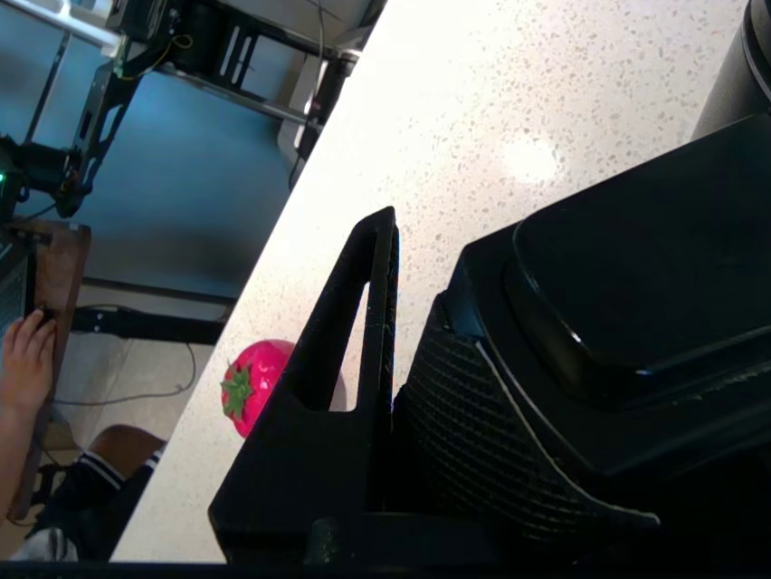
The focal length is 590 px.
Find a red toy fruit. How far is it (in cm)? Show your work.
Position in the image: (258, 367)
Opposite edges: (230, 417), (271, 340)
Apparent size = √((271 − 230)² + (417 − 340)²) = 87 px
Real size ≈ 6.4 cm
Distance = focal length × real size ÷ apparent size = 590 × 6.4 ÷ 87 = 43.4 cm
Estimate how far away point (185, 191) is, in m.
1.725
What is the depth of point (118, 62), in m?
1.032
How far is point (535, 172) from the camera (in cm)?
38.4
